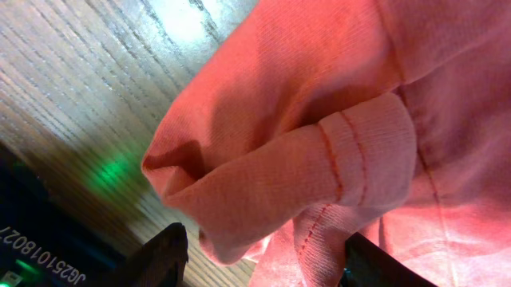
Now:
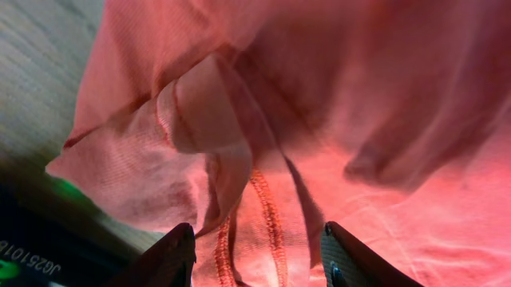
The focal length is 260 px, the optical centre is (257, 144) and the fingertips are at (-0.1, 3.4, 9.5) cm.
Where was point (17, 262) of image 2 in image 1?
[42, 267]
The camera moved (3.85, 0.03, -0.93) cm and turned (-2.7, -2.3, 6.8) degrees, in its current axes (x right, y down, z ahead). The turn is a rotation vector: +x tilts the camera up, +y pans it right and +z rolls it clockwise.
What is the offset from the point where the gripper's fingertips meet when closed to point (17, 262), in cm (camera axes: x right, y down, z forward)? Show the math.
Match in image 1: (42, 267)
Lens distortion: small
Corrected for the turn = (42, 267) rotated by (2.7, 2.3, -6.8) degrees = (78, 271)
Parallax in x = 78 - 17 = 61 px
Pixels from centre = 78 - 257 = -179 px
Depth = (focal length * move right - pixels from centre * move ahead) / parallax = (260 * 3.85 - (-179) * (-0.93)) / 61 = (1001 - 166.47) / 61 = 834.53 / 61 = 13.7 cm
Right of the camera ≈ -12.8 cm
Down from the camera ≈ 6.3 cm
Offset = (right, down, depth) - fingertips = (-12.8, 6.3, 13.7) - (-0.1, 3.4, 9.5) = (-12.7, 2.9, 4.2) cm
Between the fingers? no
